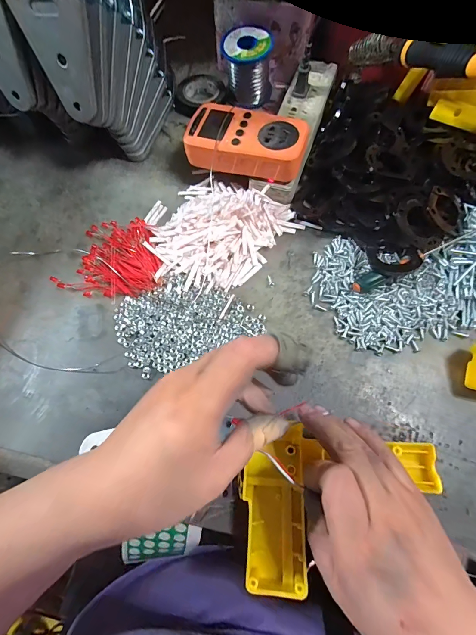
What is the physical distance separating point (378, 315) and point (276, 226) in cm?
14.4

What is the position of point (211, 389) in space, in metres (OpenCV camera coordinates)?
(-0.013, 0.036, 0.156)

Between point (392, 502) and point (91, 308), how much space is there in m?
0.315

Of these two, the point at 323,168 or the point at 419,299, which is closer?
the point at 419,299

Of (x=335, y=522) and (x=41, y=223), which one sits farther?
(x=41, y=223)

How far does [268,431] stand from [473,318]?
254 mm

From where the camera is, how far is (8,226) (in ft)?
1.228

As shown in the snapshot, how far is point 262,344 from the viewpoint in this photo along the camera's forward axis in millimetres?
164

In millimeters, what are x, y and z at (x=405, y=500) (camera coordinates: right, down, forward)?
(104, 113, 193)

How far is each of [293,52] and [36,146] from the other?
361mm

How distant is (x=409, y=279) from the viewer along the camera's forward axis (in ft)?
1.063

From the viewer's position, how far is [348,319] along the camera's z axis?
0.315 meters

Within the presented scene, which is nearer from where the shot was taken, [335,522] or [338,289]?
[335,522]

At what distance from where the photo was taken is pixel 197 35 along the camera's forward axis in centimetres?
51.5

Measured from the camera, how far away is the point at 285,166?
32.1cm

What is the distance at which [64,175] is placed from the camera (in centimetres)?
39.8

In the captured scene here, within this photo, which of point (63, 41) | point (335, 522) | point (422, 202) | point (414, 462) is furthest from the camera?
point (422, 202)

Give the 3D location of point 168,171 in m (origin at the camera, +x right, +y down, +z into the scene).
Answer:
(-0.088, -0.186, 0.398)

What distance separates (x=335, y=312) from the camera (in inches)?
12.69

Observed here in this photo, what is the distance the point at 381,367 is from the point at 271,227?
18.7 cm

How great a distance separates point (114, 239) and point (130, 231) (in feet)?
0.067

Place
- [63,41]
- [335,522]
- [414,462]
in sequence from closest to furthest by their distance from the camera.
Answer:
[335,522], [414,462], [63,41]

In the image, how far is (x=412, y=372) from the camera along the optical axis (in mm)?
300
